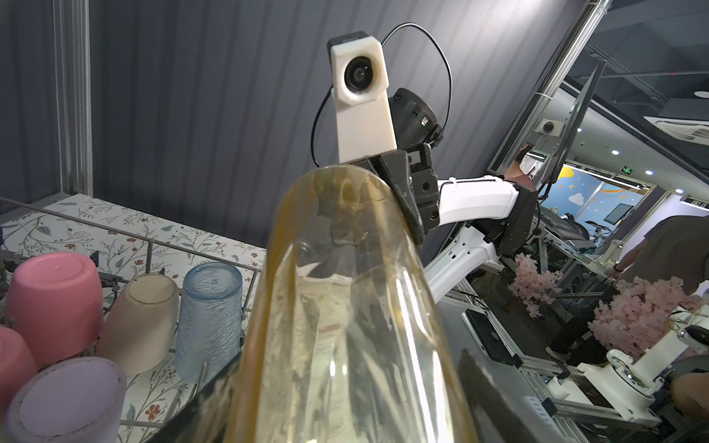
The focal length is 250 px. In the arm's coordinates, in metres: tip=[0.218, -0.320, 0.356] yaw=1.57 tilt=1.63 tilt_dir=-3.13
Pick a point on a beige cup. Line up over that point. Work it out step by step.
Beige cup: at (139, 328)
Where the gripper would land: below the image
Error right in the image ≈ -0.188 m
Error up in the image ≈ 0.159 m
Image right, in the arm's axes = (cos(yaw), sin(yaw)) = (cos(1.57), sin(1.57)) = (0.001, 1.000)
Image up, in the arm's axes = (-sin(yaw), cos(yaw)) = (-1.000, 0.001)
Move = error right × image right + error up × image up = -0.188 × (0.001, 1.000) + 0.159 × (-1.000, 0.001) = (-0.159, -0.188) m
Target = tip + move = (0.218, -0.320) + (-0.159, -0.188) = (0.059, -0.508) m
Distance to move = √((-0.159)² + (-0.188)²) = 0.246 m
Lined up before moving (within 0.02 m)? 0.246 ≥ 0.02, so no
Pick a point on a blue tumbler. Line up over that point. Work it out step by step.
Blue tumbler: at (210, 305)
Where the gripper would land: below the image
Error right in the image ≈ -0.117 m
Error up in the image ≈ 0.169 m
Image right, in the arm's axes = (cos(yaw), sin(yaw)) = (cos(1.57), sin(1.57)) = (0.001, 1.000)
Image up, in the arm's axes = (-sin(yaw), cos(yaw)) = (-1.000, 0.001)
Move = error right × image right + error up × image up = -0.117 × (0.001, 1.000) + 0.169 × (-1.000, 0.001) = (-0.169, -0.117) m
Target = tip + move = (0.218, -0.320) + (-0.169, -0.117) = (0.049, -0.437) m
Distance to move = √((-0.169)² + (-0.117)²) = 0.206 m
Lined up before moving (within 0.02 m)? 0.206 ≥ 0.02, so no
